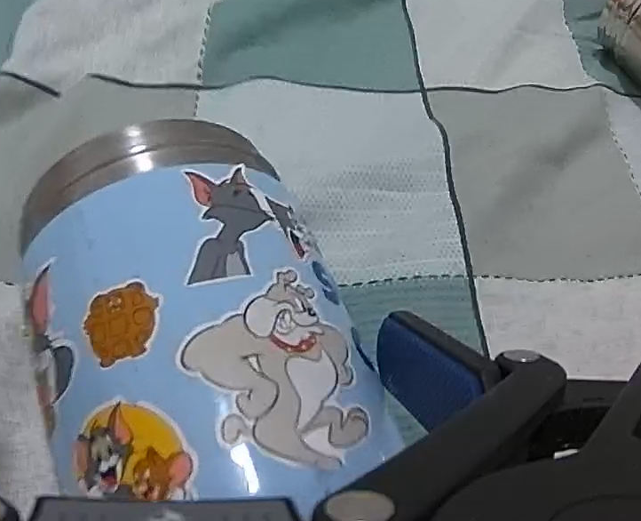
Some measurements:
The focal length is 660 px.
The direct distance between the surface at (37, 465) and the surface at (186, 38) works out to 198 mm.
The direct distance between the surface at (168, 108) and the surface at (592, 188) works out to 188 mm.
The direct distance between the surface at (204, 339) and the surface at (251, 170) works out to 53 mm.
Seen from the camera, of the surface at (37, 465) and the surface at (592, 188) the further one is the surface at (592, 188).
Between the surface at (2, 379) and the surface at (204, 339), the one closer to the camera is the surface at (204, 339).
The surface at (186, 38) appears at a camera distance of 287 mm.
Of the surface at (251, 170) and the surface at (168, 108), the shallower in depth is the surface at (251, 170).
